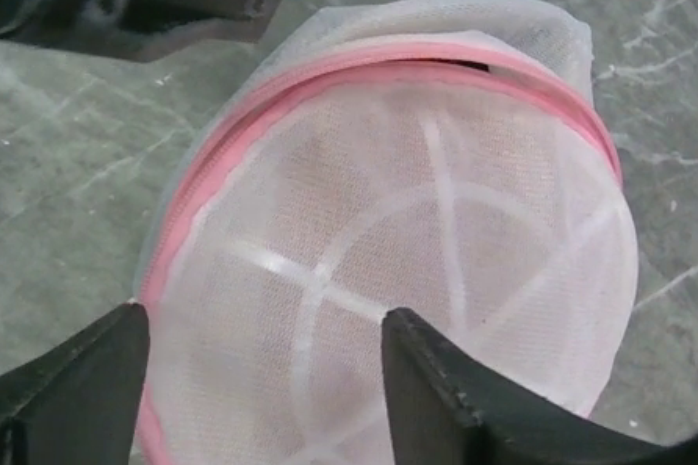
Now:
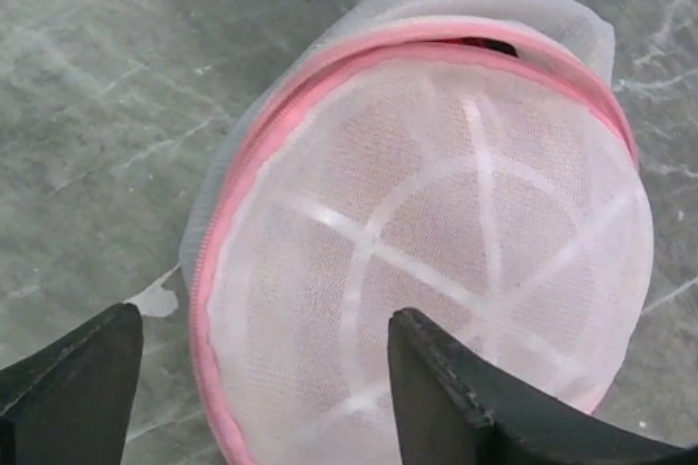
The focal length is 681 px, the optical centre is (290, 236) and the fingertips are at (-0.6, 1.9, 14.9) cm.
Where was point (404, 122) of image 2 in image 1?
[356, 152]
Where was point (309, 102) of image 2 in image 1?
[249, 138]
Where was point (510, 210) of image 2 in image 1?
[476, 239]
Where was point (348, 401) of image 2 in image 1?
[304, 451]
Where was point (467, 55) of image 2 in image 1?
[424, 73]
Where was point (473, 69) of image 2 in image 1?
[432, 87]
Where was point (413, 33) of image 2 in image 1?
[360, 58]
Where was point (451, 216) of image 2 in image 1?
[410, 251]
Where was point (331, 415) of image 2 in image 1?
out of view
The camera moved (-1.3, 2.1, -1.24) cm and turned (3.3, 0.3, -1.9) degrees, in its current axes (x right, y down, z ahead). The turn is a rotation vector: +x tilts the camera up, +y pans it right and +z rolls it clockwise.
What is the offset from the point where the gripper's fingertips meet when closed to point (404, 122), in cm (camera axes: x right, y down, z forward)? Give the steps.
In image 1: (356, 152)
Lens distortion: small
Without the rotation = (356, 152) rotated by (-3.3, -0.3, 1.9) degrees = (354, 194)
Parallax in y = 194 - 122 = 72 px
Pixels from centre = 194 - 236 = -42 px
Depth = (focal length * move down - pixels from centre * move ahead) / parallax = (681 * 2.1 - (-42) * (-1.24)) / 72 = (1430.1 - 52.08) / 72 = 1378.02 / 72 = 19.1 cm
Right of the camera = (x - centre x) * depth / focal length = (404 - 290) * 19.1 / 681 = 3.2 cm
Down from the camera = (y - centre y) * depth / focal length = (122 - 236) * 19.1 / 681 = -3.2 cm
Offset = (right, down, depth) - fingertips = (3.2, -3.2, 19.1) - (-0.6, 1.9, 14.9) = (3.8, -5.1, 4.2) cm
Would closing now pinch that exact spot? no
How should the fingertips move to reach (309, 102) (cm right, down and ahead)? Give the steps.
In image 1: (249, 138)
Lens distortion: small
Without the rotation = (249, 138) rotated by (-3.3, -0.3, 1.9) degrees = (248, 176)
Parallax in y = 176 - 102 = 74 px
Pixels from centre = 176 - 236 = -60 px
Depth = (focal length * move down - pixels from centre * move ahead) / parallax = (681 * 2.1 - (-60) * (-1.24)) / 74 = (1430.1 - 74.4) / 74 = 1355.7 / 74 = 18.3 cm
Right of the camera = (x - centre x) * depth / focal length = (309 - 290) * 18.3 / 681 = 0.5 cm
Down from the camera = (y - centre y) * depth / focal length = (102 - 236) * 18.3 / 681 = -3.6 cm
Offset = (right, down, depth) - fingertips = (0.5, -3.6, 18.3) - (-0.6, 1.9, 14.9) = (1.1, -5.5, 3.4) cm
Would closing now pinch that exact spot? no
